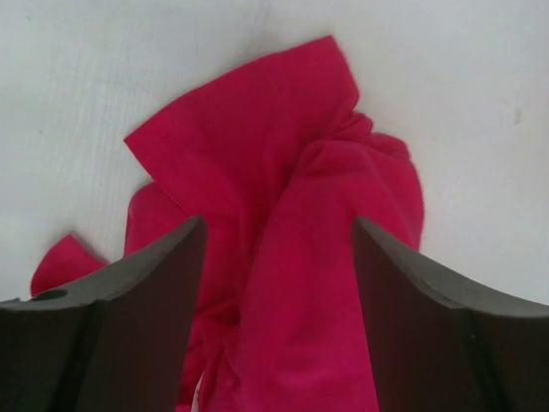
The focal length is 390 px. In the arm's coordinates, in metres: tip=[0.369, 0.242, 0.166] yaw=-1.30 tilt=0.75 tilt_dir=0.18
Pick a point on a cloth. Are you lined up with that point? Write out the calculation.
Cloth: at (265, 151)
Spot straight below the gripper: (263, 181)
Offset right in the image ≈ 0.002 m
Offset up in the image ≈ 0.021 m
Image right, in the arm's axes = (cos(yaw), sin(yaw)) = (cos(-1.30), sin(-1.30)) = (0.267, -0.964)
Image up, in the arm's axes = (-sin(yaw), cos(yaw)) = (0.964, 0.267)
Move = offset right * image right + offset up * image up = 0.002 * (0.267, -0.964) + 0.021 * (0.964, 0.267) = (0.021, 0.004) m
Target = tip + move = (0.369, 0.242) + (0.021, 0.004) = (0.390, 0.246) m
Length of the move = sqrt(0.021^2 + 0.004^2) = 0.021 m
Lined up (within 0.02 m)? 0.021 >= 0.02, so no
